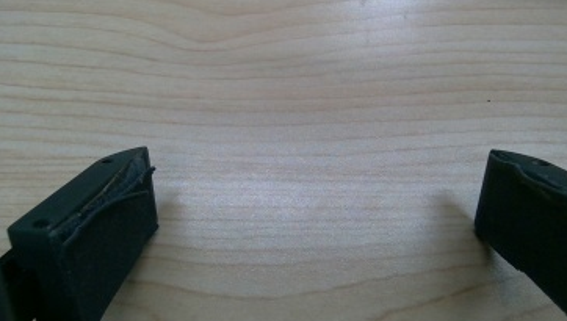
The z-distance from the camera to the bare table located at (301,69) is 5 inches.
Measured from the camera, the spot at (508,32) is 5 inches away.
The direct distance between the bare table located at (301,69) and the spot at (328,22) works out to 1 inch.
